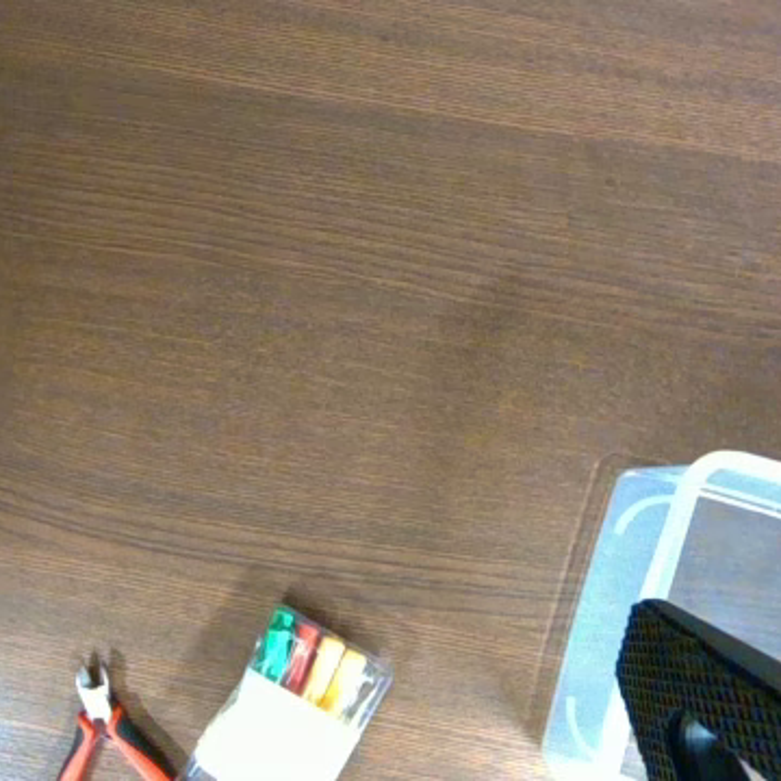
1. Measure how far the pliers is from the gripper's fingertips.
[A] 0.33 metres
[B] 0.15 metres
[A] 0.33 metres
